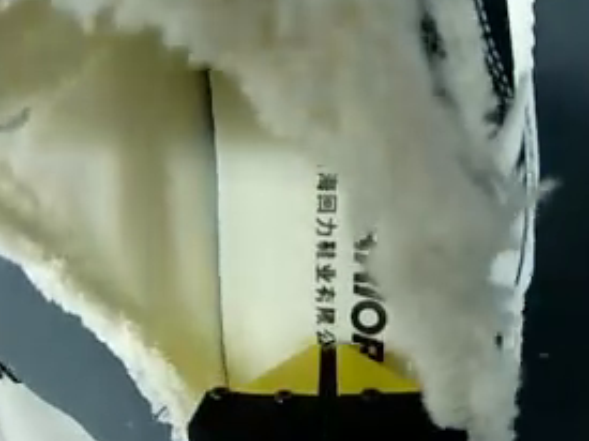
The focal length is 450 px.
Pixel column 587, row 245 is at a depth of 0.10 meters.
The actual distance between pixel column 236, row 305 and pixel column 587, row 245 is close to 0.10 meters.
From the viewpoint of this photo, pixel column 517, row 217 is 0.11 meters away.
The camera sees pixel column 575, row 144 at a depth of 0.10 meters.
